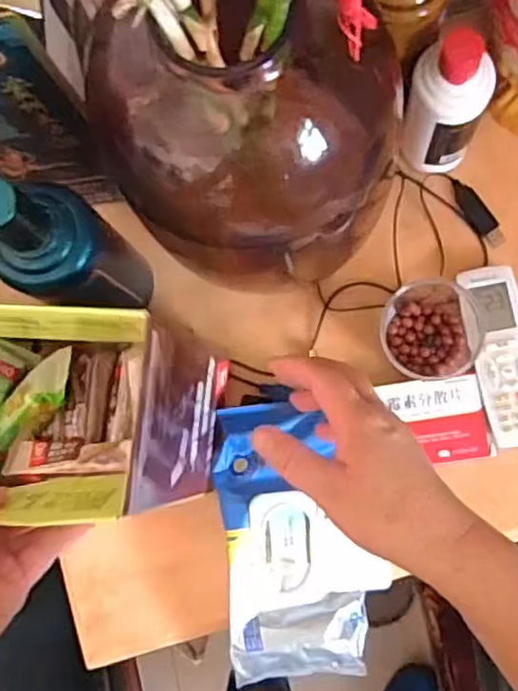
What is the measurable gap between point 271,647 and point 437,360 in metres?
0.277

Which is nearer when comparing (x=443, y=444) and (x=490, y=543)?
(x=490, y=543)

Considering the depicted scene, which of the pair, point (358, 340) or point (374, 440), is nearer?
point (374, 440)

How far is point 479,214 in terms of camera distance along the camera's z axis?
0.610 meters

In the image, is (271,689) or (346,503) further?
(271,689)

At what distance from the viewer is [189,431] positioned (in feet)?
1.640

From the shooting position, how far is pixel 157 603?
1.956 ft

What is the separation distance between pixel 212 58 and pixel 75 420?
0.989 feet

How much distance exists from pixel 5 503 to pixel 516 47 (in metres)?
0.484

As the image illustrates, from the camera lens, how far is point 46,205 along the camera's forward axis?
18.35 inches

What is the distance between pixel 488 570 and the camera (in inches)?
12.59

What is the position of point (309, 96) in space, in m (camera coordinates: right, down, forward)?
(0.031, -0.143, 0.391)

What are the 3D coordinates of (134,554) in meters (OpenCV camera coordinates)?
(-0.107, 0.185, 0.594)

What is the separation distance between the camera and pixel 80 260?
1.610ft

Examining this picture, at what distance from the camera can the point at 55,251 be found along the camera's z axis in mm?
477

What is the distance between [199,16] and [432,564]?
12.38 inches

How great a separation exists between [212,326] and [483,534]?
375 millimetres

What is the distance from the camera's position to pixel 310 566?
54.7 centimetres

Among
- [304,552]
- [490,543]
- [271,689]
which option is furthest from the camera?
[271,689]

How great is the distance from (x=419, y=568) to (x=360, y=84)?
27.4 centimetres

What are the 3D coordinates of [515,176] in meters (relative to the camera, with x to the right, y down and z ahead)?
(0.238, -0.155, 0.608)

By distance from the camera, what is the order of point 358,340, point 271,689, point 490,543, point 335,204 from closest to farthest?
point 490,543
point 335,204
point 358,340
point 271,689

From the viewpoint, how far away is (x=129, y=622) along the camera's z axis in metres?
0.600
